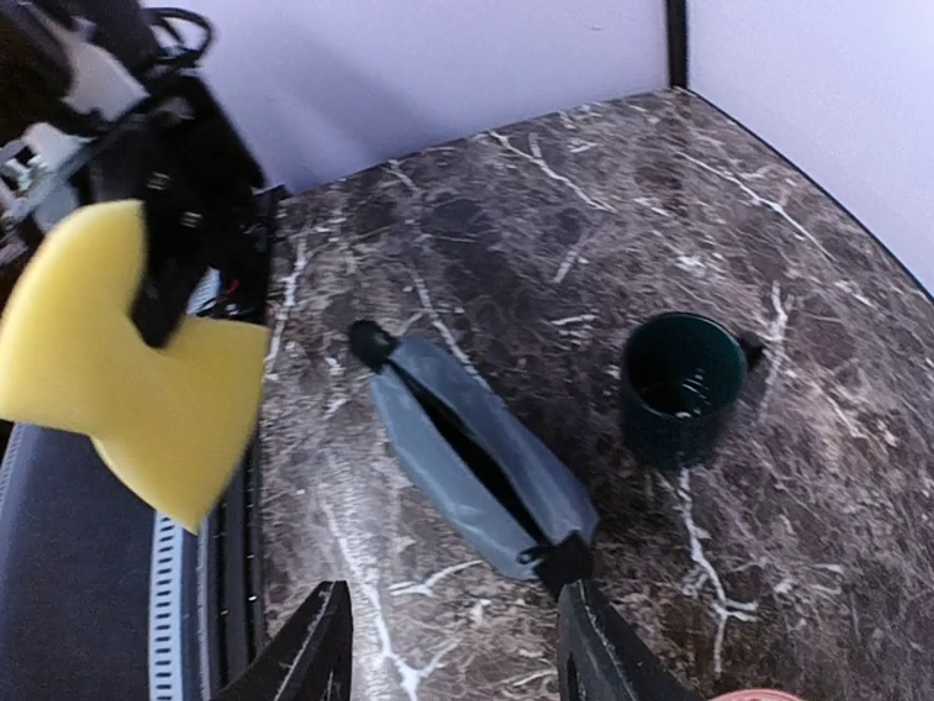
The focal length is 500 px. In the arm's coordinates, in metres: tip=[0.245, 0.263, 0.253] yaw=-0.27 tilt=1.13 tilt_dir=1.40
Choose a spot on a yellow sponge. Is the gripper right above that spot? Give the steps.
Yellow sponge: at (167, 412)
Going straight down, the gripper lands at: (537, 662)
Offset right in the picture ≈ -0.073 m
Offset up in the picture ≈ 0.043 m
Picture right, in the arm's axes = (cos(yaw), sin(yaw)) = (cos(-0.27), sin(-0.27)) = (0.964, -0.267)
Picture up, in the arm's axes = (-sin(yaw), cos(yaw)) = (0.267, 0.964)
Move = offset right × picture right + offset up × picture up = -0.073 × (0.964, -0.267) + 0.043 × (0.267, 0.964) = (-0.059, 0.061) m
Goal = tip + move = (0.245, 0.263) + (-0.059, 0.061) = (0.186, 0.324) m
Length of the move = √((-0.059)² + 0.061²) = 0.085 m
Lined up (within 0.02 m)? 0.085 ≥ 0.02, so no
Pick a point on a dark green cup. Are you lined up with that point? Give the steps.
Dark green cup: at (686, 368)
Going straight down, the gripper lands at: (537, 662)
Offset right in the picture ≈ 0.134 m
Offset up in the picture ≈ 0.195 m
Picture right, in the arm's axes = (cos(yaw), sin(yaw)) = (cos(-0.27), sin(-0.27)) = (0.964, -0.267)
Picture up, in the arm's axes = (-sin(yaw), cos(yaw)) = (0.267, 0.964)
Move = offset right × picture right + offset up × picture up = 0.134 × (0.964, -0.267) + 0.195 × (0.267, 0.964) = (0.181, 0.152) m
Goal = tip + move = (0.245, 0.263) + (0.181, 0.152) = (0.426, 0.415) m
Length of the move = √(0.181² + 0.152²) = 0.236 m
Lined up (within 0.02 m)? 0.236 ≥ 0.02, so no
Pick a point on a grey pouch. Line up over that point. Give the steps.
Grey pouch: at (493, 481)
Going straight down, the gripper lands at: (537, 662)
Offset right in the picture ≈ -0.014 m
Offset up in the picture ≈ 0.104 m
Picture right, in the arm's axes = (cos(yaw), sin(yaw)) = (cos(-0.27), sin(-0.27)) = (0.964, -0.267)
Picture up, in the arm's axes = (-sin(yaw), cos(yaw)) = (0.267, 0.964)
Move = offset right × picture right + offset up × picture up = -0.014 × (0.964, -0.267) + 0.104 × (0.267, 0.964) = (0.014, 0.104) m
Goal = tip + move = (0.245, 0.263) + (0.014, 0.104) = (0.259, 0.367) m
Length of the move = √(0.014² + 0.104²) = 0.105 m
Already lined up (within 0.02 m)? 0.105 ≥ 0.02, so no
